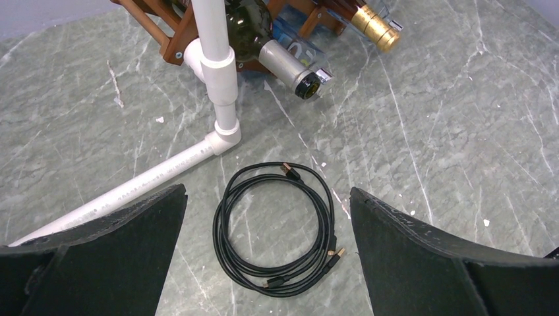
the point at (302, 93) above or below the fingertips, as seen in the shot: Above.
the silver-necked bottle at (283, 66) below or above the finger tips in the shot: Above.
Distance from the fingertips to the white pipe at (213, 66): 16.8 centimetres.
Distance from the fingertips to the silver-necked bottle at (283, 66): 18.3 centimetres.
